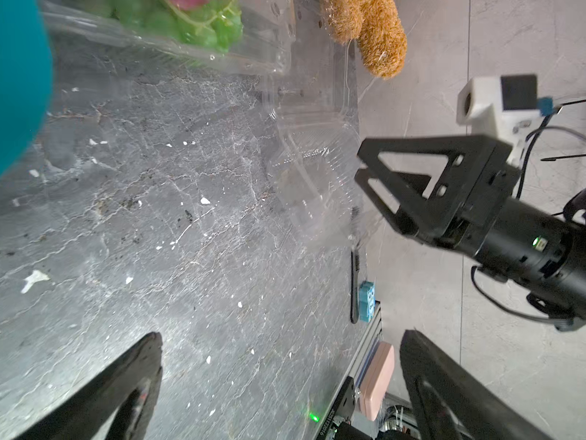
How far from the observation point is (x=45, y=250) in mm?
125

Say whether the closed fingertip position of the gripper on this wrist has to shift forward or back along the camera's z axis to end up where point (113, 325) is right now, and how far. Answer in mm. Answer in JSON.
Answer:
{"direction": "forward", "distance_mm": 57}

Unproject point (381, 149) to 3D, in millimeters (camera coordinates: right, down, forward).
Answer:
(64, -48, 179)

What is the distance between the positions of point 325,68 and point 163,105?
27.7 centimetres

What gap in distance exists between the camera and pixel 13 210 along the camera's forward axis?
0.376ft

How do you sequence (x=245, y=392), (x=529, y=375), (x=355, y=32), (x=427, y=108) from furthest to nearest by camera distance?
(x=529, y=375) → (x=427, y=108) → (x=355, y=32) → (x=245, y=392)

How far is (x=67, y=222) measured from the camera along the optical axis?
132 mm

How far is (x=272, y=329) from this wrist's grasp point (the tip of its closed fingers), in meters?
0.206

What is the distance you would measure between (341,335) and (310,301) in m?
0.151

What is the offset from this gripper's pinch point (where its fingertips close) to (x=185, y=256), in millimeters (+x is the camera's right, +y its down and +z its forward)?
(-81, -21, 95)

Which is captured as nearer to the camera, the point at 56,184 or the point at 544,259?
the point at 56,184

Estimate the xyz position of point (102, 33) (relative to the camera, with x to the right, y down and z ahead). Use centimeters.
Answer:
(-11.4, -10.4, 13.8)

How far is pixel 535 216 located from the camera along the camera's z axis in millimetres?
181

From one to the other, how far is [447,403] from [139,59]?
22.5 centimetres

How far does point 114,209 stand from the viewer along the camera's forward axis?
0.492 ft

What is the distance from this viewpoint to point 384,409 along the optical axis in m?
0.672

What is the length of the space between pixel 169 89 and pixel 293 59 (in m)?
0.180

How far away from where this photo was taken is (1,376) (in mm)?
116

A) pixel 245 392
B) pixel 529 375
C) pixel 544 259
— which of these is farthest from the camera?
pixel 529 375

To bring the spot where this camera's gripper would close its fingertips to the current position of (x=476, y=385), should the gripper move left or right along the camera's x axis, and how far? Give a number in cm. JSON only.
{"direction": "right", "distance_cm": 5.3}

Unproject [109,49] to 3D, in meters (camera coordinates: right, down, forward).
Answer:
(-0.112, -0.097, 0.142)

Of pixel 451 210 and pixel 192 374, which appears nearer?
pixel 451 210

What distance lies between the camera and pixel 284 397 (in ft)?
1.034

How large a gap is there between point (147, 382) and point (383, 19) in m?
0.468

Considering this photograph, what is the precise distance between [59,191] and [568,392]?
79.5cm

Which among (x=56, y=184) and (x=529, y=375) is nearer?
(x=56, y=184)

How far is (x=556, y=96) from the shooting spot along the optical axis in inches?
15.21
